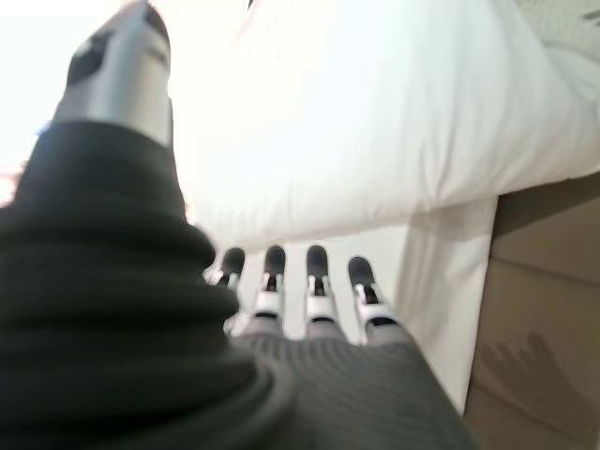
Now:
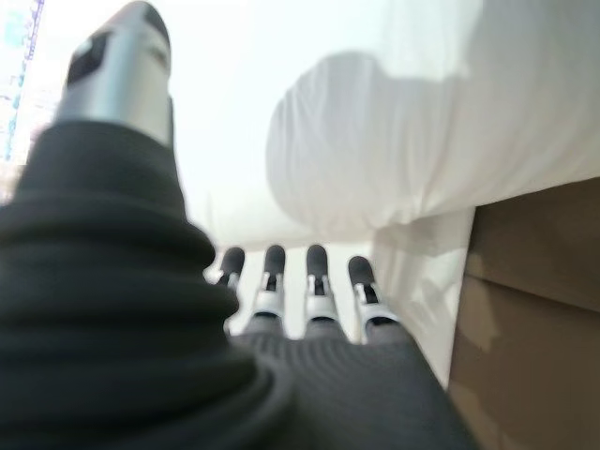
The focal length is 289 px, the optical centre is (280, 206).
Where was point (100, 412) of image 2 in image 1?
on the gripper
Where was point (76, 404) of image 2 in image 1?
on the gripper
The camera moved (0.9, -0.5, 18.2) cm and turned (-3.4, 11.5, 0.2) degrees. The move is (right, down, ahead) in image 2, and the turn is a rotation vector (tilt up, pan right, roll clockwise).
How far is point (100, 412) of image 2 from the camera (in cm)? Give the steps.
Same point in image 1: it moves with the camera, so can't triangulate
Depth by eye: about 4.4 cm
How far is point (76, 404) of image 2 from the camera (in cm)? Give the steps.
Same point in image 1: it moves with the camera, so can't triangulate
Depth by eye: about 4.3 cm
